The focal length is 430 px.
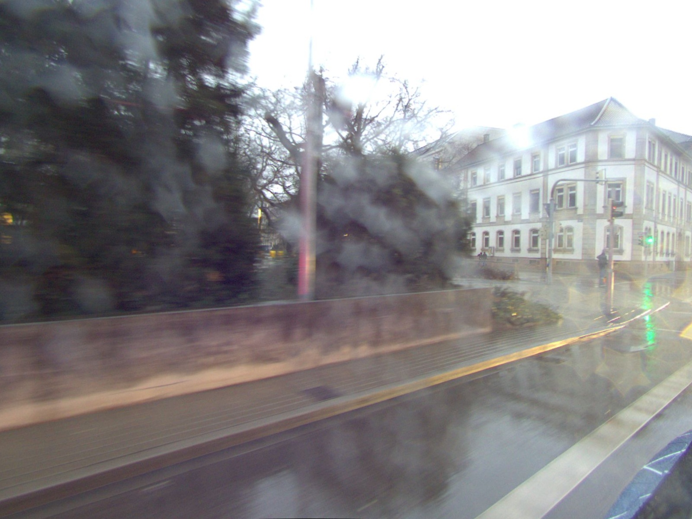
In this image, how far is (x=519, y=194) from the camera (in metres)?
47.7

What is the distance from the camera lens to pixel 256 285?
704cm

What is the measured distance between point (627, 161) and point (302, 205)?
127ft

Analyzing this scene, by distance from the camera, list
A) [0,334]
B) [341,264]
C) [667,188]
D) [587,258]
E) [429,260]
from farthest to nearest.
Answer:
[667,188] > [587,258] > [429,260] > [341,264] > [0,334]

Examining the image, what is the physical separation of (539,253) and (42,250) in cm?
4592

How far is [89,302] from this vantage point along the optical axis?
5.57 meters

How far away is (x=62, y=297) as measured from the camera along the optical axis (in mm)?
4968

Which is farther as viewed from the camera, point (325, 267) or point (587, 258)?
point (587, 258)

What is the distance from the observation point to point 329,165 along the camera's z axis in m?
8.62

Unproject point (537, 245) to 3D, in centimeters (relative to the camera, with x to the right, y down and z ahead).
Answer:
(1938, -141, 4540)

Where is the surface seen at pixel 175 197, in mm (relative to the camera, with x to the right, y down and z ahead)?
(-2422, -846, 5923)

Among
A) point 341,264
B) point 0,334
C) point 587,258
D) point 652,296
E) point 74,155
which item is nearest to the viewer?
point 0,334

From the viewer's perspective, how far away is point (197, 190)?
5.85 m

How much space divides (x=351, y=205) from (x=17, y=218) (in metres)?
5.23

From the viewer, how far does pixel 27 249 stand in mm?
4809

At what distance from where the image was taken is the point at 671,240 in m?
46.1

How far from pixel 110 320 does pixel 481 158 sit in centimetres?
5200

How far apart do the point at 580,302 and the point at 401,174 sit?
9.06 m

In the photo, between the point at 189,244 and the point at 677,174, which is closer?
the point at 189,244

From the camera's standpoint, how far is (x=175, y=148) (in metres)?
5.76

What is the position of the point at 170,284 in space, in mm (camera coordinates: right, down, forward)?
(-2434, 330, 5792)

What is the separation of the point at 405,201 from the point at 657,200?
1655 inches
